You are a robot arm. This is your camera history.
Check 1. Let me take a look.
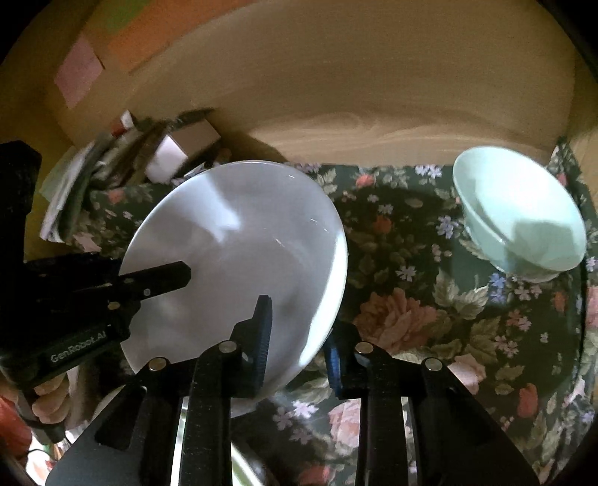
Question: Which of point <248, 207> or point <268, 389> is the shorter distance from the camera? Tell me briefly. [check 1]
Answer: I'd say point <268, 389>.

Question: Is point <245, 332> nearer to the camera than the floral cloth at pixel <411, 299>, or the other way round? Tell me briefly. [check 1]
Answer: That's point <245, 332>.

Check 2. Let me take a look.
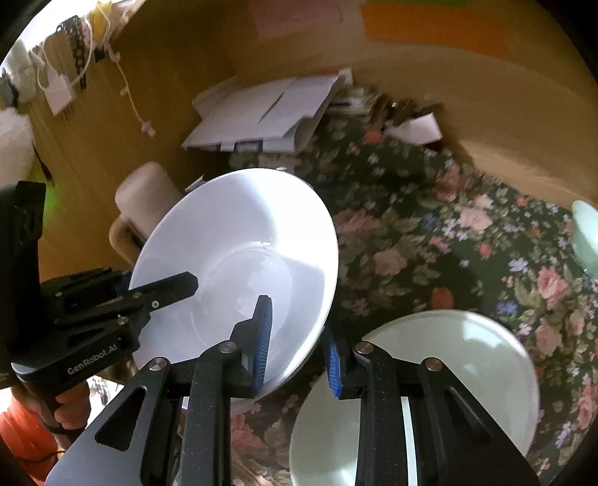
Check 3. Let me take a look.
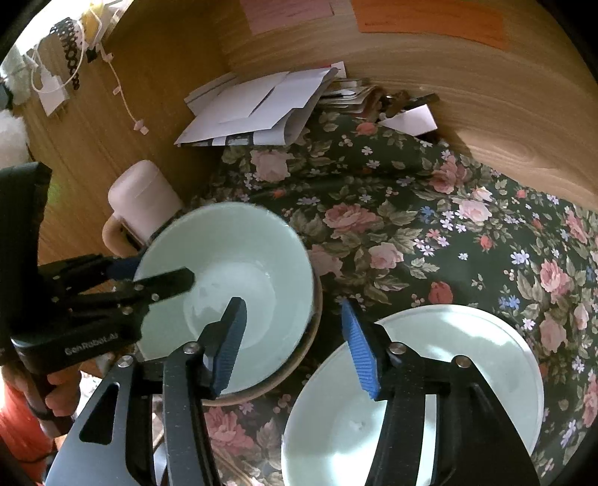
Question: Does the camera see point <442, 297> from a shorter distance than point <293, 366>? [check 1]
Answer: no

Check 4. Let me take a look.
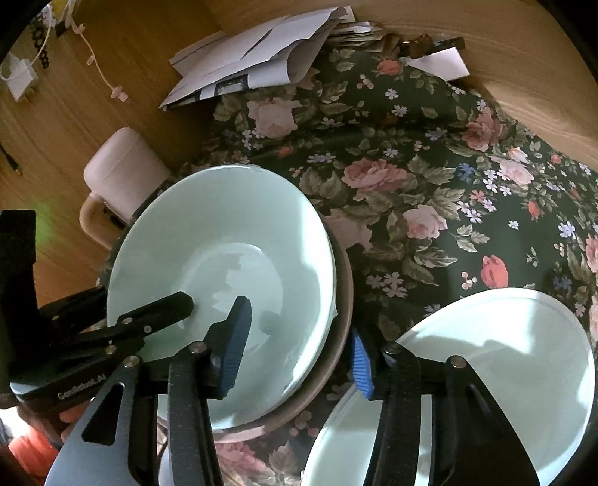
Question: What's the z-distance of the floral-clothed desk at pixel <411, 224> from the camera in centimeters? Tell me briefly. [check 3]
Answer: It's about 23.1 cm away.

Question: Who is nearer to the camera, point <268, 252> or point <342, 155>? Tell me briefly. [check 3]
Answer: Pretty sure it's point <268, 252>.

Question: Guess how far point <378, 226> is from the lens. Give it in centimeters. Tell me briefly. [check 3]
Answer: Depth: 24.4 cm.

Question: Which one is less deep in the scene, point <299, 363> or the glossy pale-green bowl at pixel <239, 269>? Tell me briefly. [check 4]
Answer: Closer: point <299, 363>

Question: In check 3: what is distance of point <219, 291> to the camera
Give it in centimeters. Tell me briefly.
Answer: Looks like 17.8 cm.

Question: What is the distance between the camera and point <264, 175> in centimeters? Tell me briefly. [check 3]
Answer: Somewhere near 30.0 cm.

